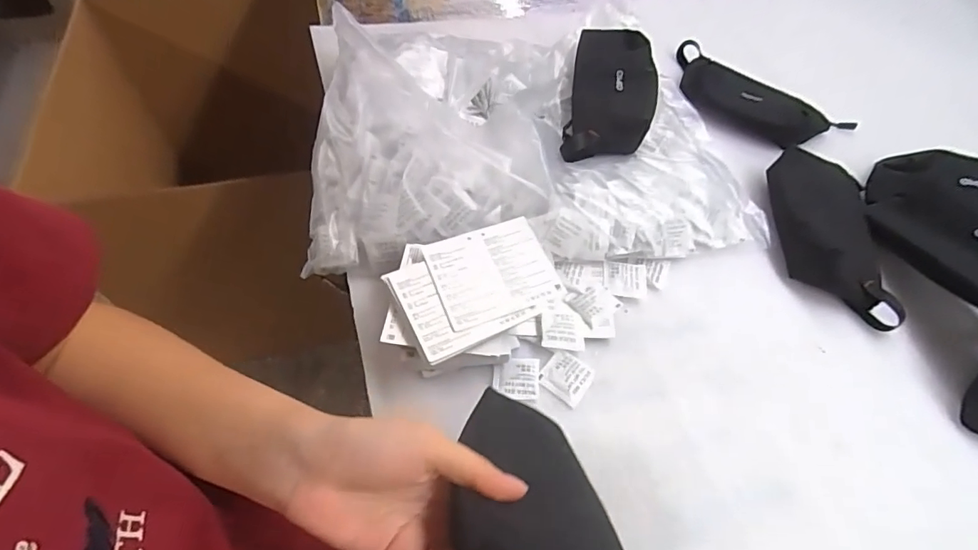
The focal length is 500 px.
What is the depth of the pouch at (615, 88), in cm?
57.3
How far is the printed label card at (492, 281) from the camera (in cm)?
42.8
